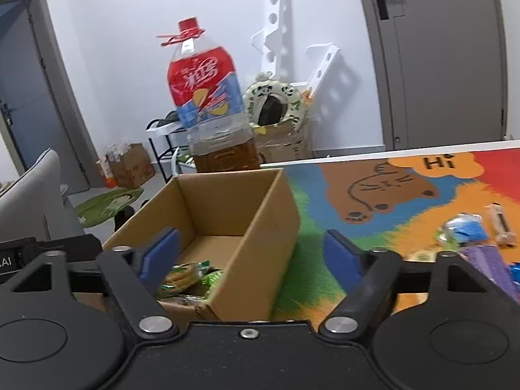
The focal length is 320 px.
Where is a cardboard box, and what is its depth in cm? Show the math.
Location: (133, 170)
Opposite edges: (124, 153), (140, 185)
Span in the image = √((140 - 124)² + (185 - 153)²) = 36 px
True span ≈ 30.1 cm
Distance from the camera = focal length · true span / span in the image = 320 · 30.1 / 36 = 267.6 cm
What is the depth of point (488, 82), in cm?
148.4
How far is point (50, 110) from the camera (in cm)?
250.7
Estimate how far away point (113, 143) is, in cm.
275.4
